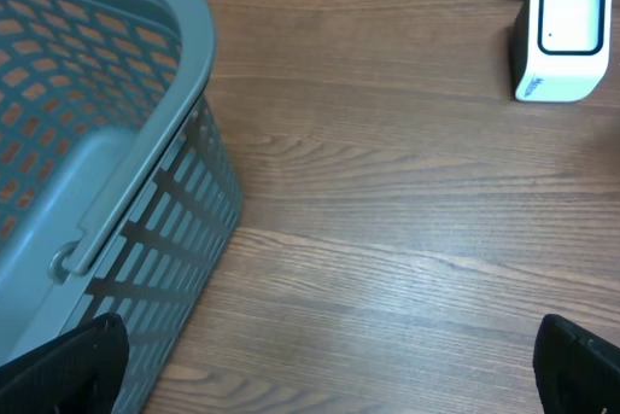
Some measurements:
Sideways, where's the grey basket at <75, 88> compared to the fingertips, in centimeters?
left: 26.9 centimeters

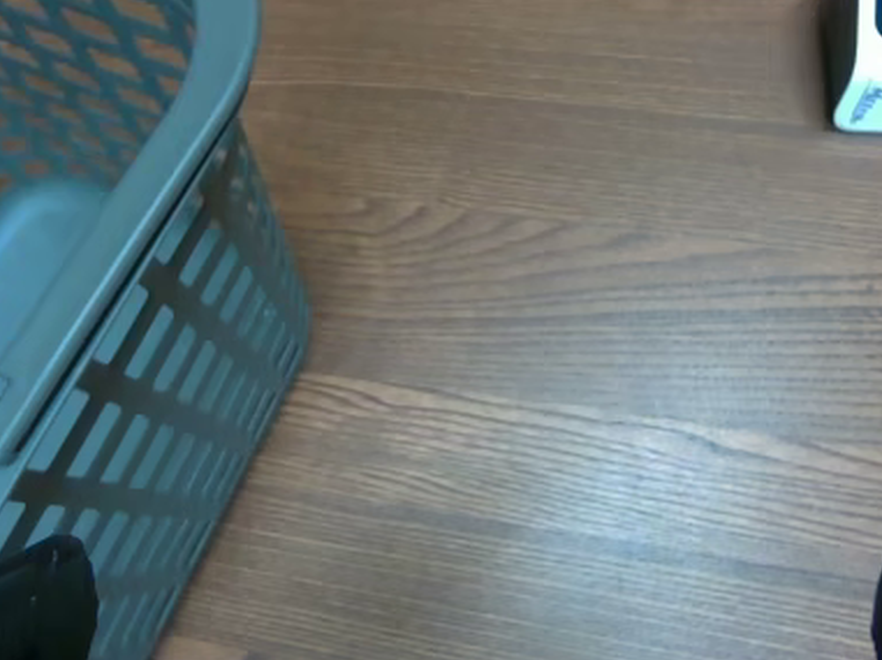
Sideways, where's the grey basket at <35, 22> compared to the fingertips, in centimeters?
left: 18.6 centimeters

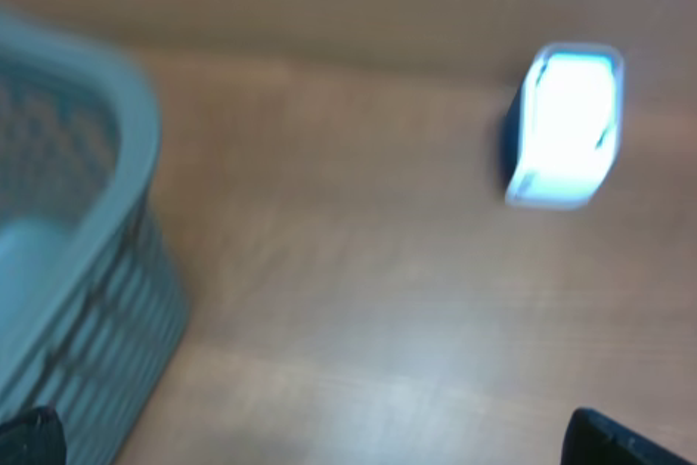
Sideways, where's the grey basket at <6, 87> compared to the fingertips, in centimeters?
left: 18.3 centimeters

